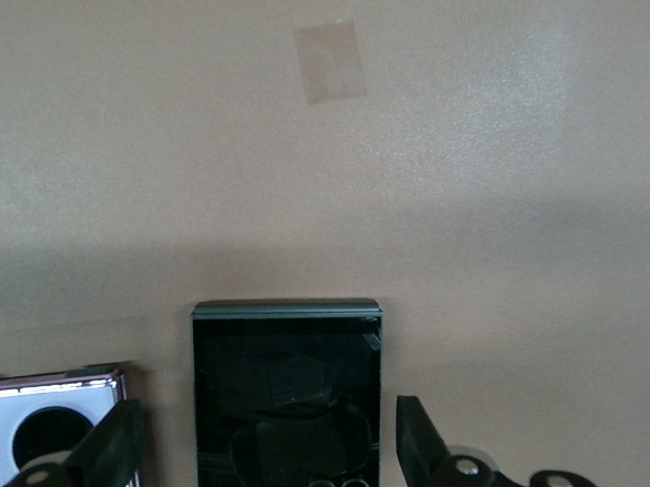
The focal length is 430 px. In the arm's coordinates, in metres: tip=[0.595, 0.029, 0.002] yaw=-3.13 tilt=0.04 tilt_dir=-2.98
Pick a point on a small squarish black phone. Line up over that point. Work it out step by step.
Small squarish black phone: pixel (287, 399)
Going straight down, the gripper lands at: (271, 405)
Gap right in the image ~ 0.006 m
Gap up in the image ~ 0.002 m
Image right, in the arm's axes = (cos(yaw), sin(yaw)) = (cos(-3.13), sin(-3.13)) = (-1.000, -0.012)
Image up, in the arm's axes = (-sin(yaw), cos(yaw)) = (0.012, -1.000)
Move = gap right * image right + gap up * image up = 0.006 * (-1.000, -0.012) + 0.002 * (0.012, -1.000) = (-0.006, -0.002) m
New position = tip + move = (0.595, 0.029) + (-0.006, -0.002) = (0.589, 0.027) m
Distance to move = sqrt((-0.006)**2 + (-0.002)**2) = 0.006 m
Lined up already (within 0.02 m)? 0.006 < 0.02, so yes
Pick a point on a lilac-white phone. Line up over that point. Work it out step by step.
Lilac-white phone: pixel (28, 433)
Going straight down, the gripper lands at: (271, 405)
Gap right in the image ~ -0.090 m
Gap up in the image ~ -0.007 m
Image right, in the arm's axes = (cos(yaw), sin(yaw)) = (cos(-3.13), sin(-3.13)) = (-1.000, -0.012)
Image up, in the arm's axes = (-sin(yaw), cos(yaw)) = (0.012, -1.000)
Move = gap right * image right + gap up * image up = -0.090 * (-1.000, -0.012) + (-0.007) * (0.012, -1.000) = (0.090, 0.008) m
New position = tip + move = (0.595, 0.029) + (0.090, 0.008) = (0.685, 0.037) m
Distance to move = sqrt(0.090**2 + 0.008**2) = 0.090 m
Lined up already (within 0.02 m)? 0.090 >= 0.02, so no
